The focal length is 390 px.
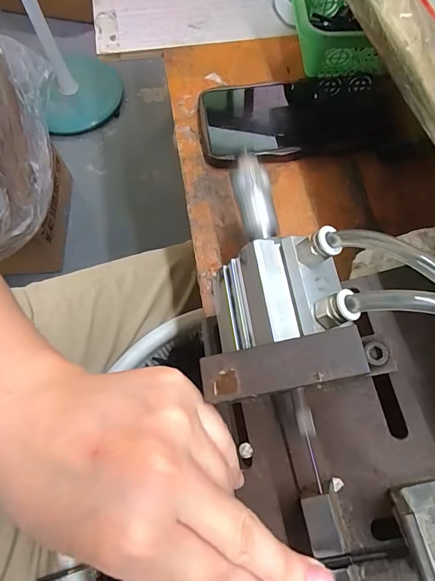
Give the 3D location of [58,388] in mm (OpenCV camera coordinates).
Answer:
(-68, 39, 178)

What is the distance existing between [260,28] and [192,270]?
0.273m

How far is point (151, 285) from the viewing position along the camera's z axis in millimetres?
459

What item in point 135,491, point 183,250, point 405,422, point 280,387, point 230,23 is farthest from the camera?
point 183,250

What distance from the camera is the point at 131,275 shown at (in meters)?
0.462

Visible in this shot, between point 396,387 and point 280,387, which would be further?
point 396,387

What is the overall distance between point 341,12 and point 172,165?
827 mm

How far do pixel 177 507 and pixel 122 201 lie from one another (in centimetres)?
113.1

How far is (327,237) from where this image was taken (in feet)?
0.585

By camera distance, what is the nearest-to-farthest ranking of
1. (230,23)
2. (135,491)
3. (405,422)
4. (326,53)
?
(135,491), (405,422), (326,53), (230,23)

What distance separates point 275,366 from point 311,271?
0.051 metres

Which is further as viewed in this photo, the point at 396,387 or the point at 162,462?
the point at 396,387

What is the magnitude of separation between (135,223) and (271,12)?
88.6cm

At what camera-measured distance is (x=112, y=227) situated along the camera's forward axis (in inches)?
47.42

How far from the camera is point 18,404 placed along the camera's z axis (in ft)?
0.570

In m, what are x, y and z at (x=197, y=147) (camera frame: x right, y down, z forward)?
(-0.016, -0.126, 0.320)

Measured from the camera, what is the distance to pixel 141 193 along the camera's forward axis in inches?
45.66

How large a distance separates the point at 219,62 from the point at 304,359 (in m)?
0.311

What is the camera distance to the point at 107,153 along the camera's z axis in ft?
3.811

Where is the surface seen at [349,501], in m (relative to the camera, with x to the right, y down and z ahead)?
(0.068, 0.104, 0.214)

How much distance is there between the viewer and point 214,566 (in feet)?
0.515

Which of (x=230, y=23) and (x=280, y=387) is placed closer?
(x=280, y=387)

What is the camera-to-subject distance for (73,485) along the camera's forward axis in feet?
0.485
